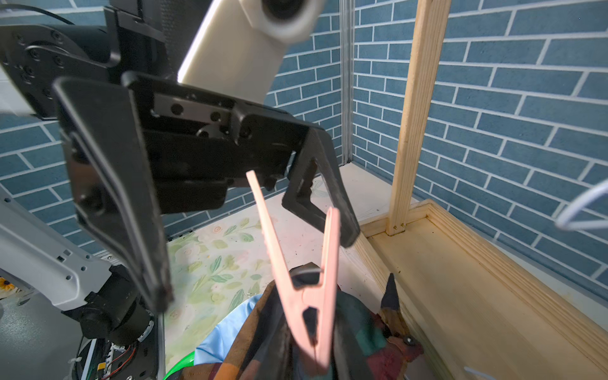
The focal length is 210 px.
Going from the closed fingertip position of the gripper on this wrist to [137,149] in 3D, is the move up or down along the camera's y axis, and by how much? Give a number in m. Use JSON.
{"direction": "up", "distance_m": 0.067}

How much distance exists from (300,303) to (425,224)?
57.0cm

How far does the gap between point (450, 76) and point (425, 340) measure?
20.21 inches

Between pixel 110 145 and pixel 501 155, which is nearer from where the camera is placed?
pixel 110 145

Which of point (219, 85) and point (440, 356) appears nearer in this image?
point (219, 85)

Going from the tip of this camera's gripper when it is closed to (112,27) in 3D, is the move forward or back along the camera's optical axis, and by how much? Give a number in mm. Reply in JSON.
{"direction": "forward", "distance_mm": 49}

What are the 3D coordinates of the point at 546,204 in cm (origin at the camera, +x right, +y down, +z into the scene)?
(48.4, 1.4, 43.0)

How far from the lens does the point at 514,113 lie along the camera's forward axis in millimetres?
422

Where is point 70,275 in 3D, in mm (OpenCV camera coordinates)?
(-330, 102, 298)

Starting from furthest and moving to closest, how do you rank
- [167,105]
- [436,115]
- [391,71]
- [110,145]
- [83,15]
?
1. [391,71]
2. [436,115]
3. [83,15]
4. [167,105]
5. [110,145]

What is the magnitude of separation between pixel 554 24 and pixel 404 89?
281mm

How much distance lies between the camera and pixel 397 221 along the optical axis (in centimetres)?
51.9

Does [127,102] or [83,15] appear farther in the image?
[83,15]

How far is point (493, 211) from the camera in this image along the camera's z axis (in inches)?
20.31

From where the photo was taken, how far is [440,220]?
535mm

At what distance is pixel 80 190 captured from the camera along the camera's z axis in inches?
3.44

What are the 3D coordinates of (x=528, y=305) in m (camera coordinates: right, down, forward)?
(0.401, 0.184, 0.385)

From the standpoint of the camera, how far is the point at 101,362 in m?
0.389

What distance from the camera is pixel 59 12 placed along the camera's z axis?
1.278 ft

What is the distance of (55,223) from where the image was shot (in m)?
0.520

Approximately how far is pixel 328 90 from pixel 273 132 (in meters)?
0.681

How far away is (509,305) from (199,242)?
706mm

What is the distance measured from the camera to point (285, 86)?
0.656 metres

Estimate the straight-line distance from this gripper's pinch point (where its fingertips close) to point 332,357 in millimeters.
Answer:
29

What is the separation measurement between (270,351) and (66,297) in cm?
41.6

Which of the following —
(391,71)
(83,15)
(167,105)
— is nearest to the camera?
(167,105)

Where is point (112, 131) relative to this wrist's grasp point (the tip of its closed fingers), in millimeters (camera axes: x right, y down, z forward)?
(-70, -72, -19)
